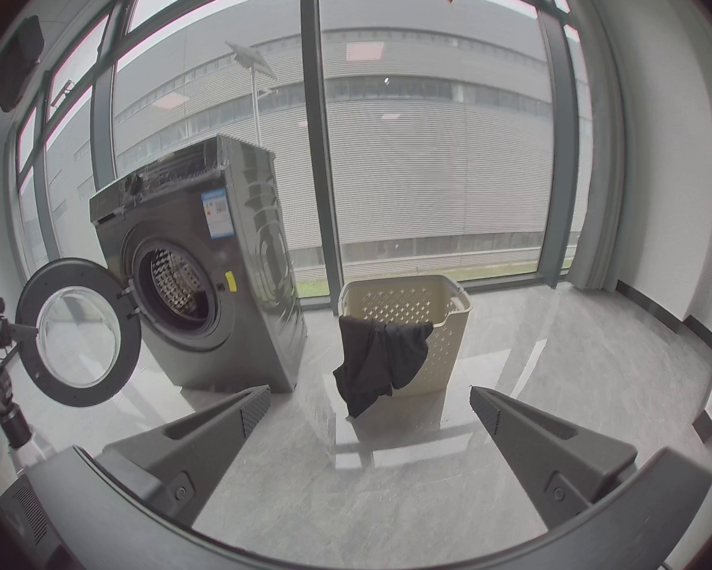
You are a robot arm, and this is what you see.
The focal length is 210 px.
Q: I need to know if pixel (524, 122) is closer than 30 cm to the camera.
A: no
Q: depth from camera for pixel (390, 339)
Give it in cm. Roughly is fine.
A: about 53 cm
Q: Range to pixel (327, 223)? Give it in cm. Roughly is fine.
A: about 97 cm
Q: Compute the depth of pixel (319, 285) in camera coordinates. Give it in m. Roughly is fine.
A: about 1.25 m
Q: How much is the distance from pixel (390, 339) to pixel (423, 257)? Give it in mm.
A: about 792 mm
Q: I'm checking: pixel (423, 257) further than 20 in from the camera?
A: yes
